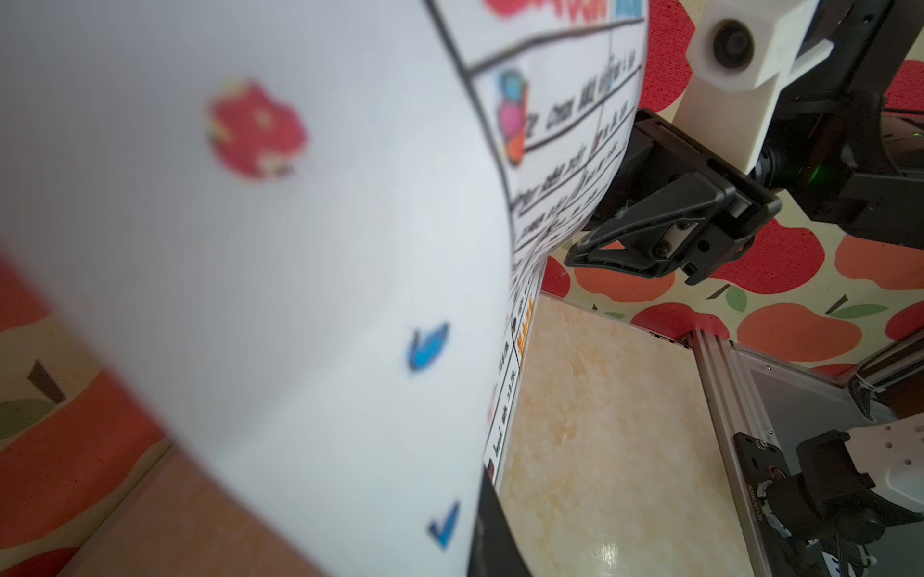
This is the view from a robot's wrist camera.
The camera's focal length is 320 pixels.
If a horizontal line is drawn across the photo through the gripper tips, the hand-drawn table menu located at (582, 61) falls above it.
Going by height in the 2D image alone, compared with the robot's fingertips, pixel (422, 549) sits lower.
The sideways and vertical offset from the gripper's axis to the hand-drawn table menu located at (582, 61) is 25 mm right and 96 mm up.
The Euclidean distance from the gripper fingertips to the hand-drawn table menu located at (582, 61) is 100 mm.
